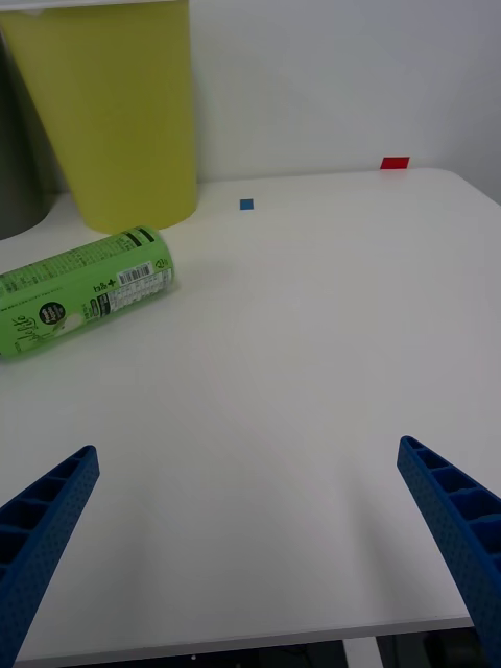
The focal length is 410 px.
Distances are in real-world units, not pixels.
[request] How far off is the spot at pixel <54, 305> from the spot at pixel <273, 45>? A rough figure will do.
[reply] 47 centimetres.
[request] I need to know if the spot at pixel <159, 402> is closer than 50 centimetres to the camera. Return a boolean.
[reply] True
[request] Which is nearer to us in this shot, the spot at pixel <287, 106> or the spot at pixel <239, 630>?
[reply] The spot at pixel <239, 630>.
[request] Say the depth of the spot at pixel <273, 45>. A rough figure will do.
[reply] 54 centimetres.
